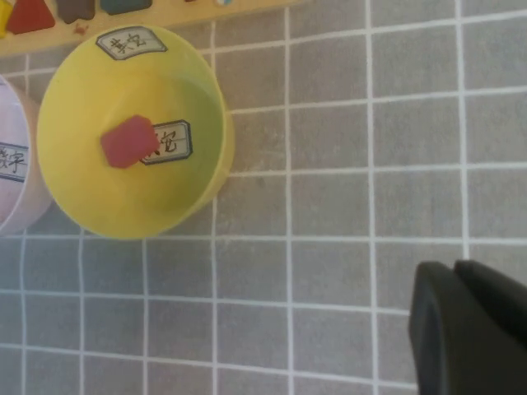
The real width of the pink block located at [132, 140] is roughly 3.5 cm.
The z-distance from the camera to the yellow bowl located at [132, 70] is 31.9 cm.
